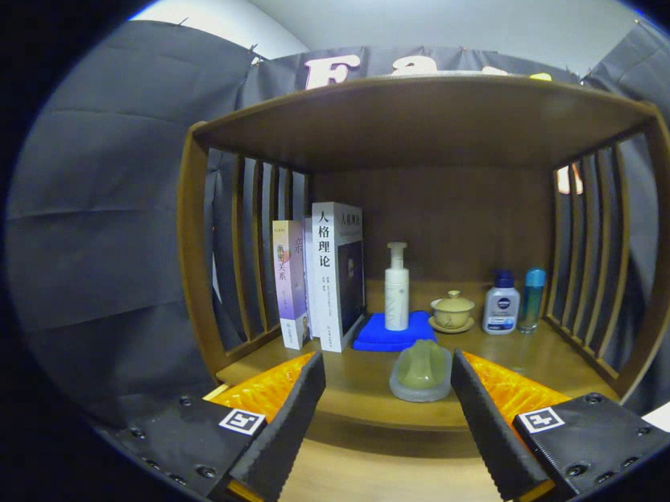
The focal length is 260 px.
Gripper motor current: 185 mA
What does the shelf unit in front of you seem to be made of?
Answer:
Wood
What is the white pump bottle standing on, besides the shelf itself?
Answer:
Cloth
Which of these two is further from the camera: the saucer at (452, 331), the top shelf at (426, 118)?
Answer:
The saucer
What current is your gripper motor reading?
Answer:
185 mA
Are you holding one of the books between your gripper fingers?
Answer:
No, the books are standing upright on the shelf.
